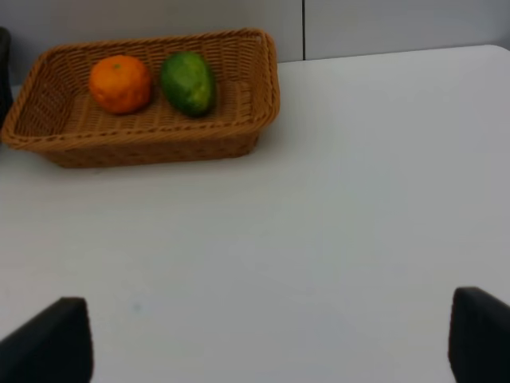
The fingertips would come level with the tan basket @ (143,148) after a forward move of 38.4 centimeters.
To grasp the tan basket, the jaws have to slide left.
